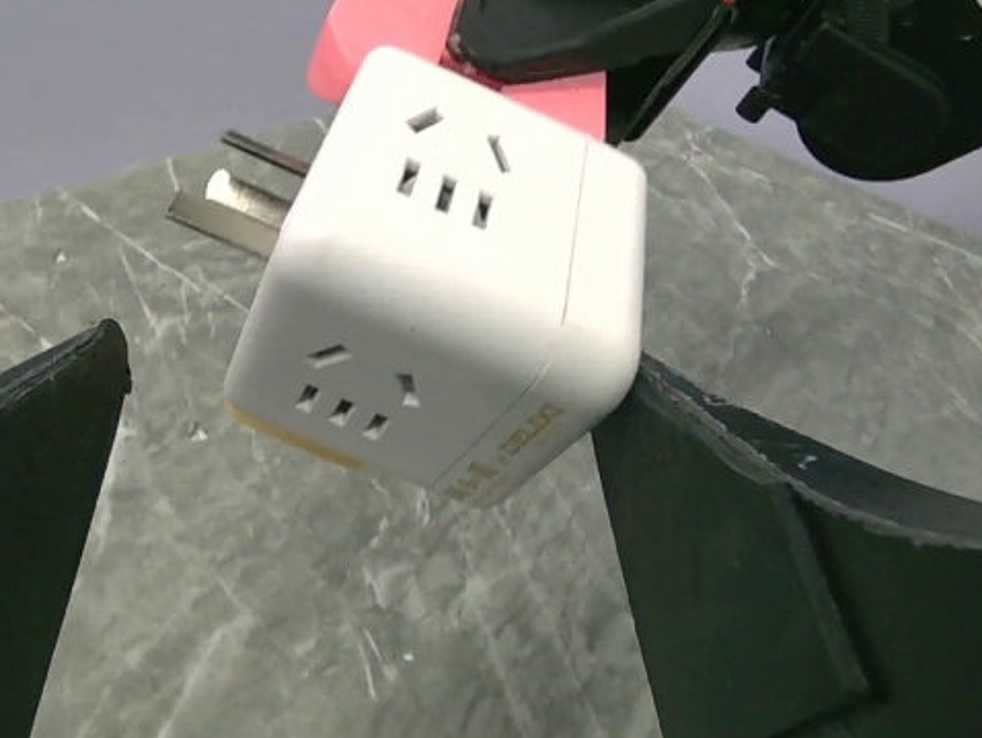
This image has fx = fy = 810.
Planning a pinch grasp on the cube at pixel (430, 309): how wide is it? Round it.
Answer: It's about 0.06 m across.
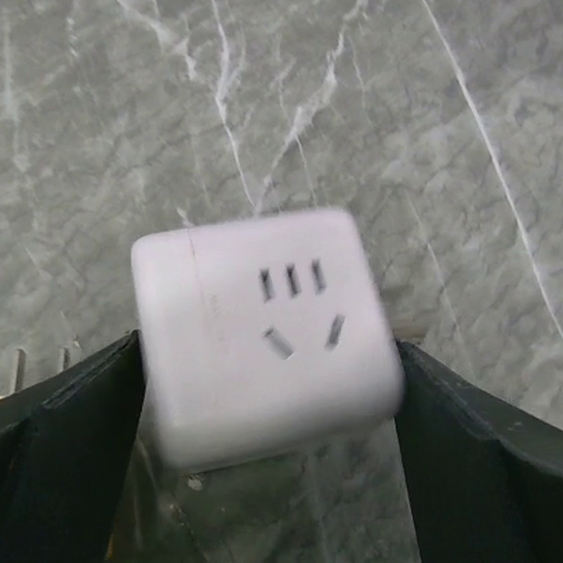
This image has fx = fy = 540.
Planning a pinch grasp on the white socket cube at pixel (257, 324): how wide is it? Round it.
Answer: It's about 0.06 m across.
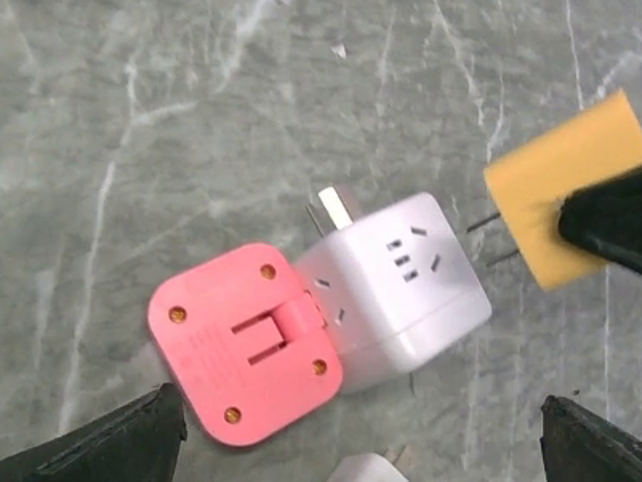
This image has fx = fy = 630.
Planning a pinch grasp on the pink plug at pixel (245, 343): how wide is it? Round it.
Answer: It's about 0.06 m across.
